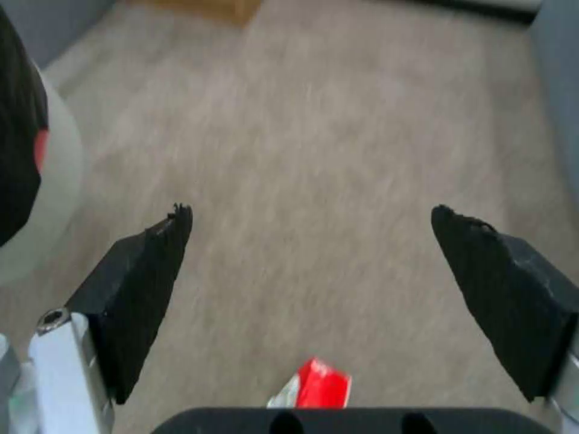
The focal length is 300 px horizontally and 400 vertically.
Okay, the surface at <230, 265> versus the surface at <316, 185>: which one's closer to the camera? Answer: The surface at <230, 265>.
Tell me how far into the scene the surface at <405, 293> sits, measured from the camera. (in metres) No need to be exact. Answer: About 0.45 metres.
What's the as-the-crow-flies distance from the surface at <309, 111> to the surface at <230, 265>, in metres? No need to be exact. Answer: About 0.34 metres.
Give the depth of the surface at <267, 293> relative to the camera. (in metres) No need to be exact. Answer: About 0.45 metres.
